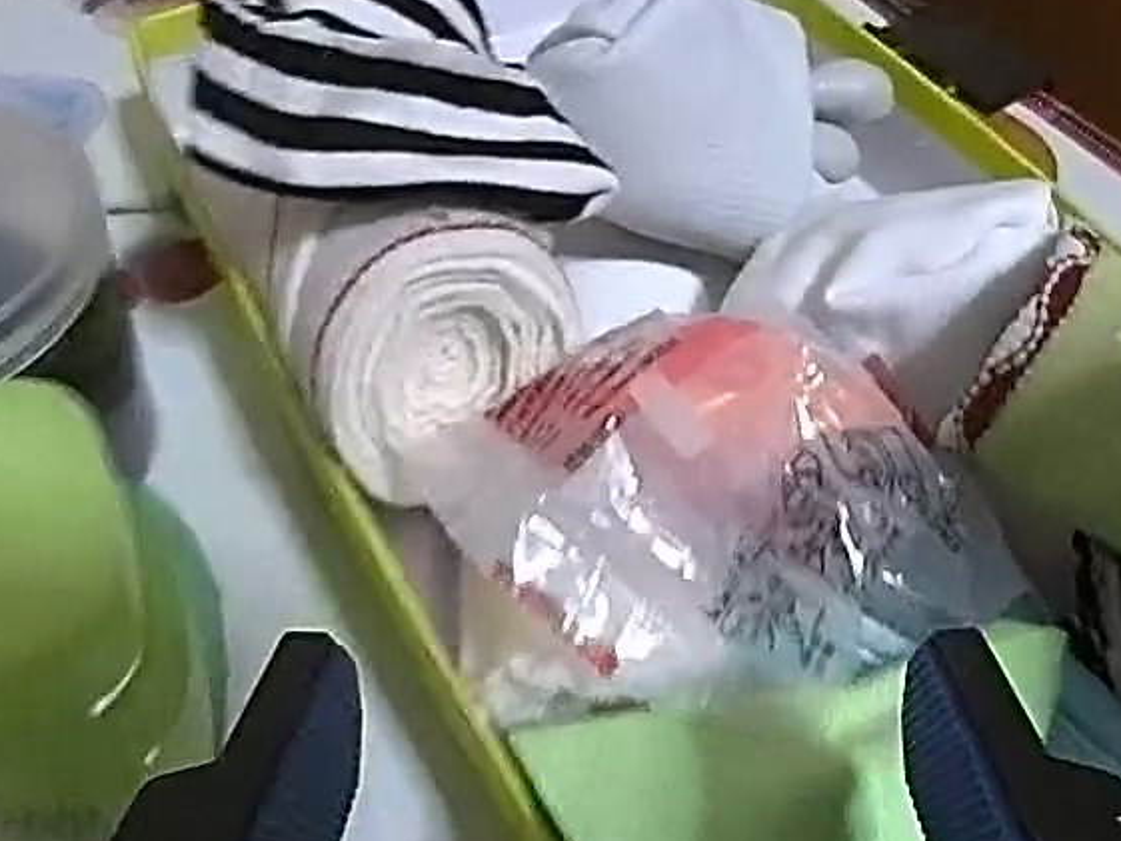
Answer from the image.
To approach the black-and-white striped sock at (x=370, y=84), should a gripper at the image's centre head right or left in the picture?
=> left
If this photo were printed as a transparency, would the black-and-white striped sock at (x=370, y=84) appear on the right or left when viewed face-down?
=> right
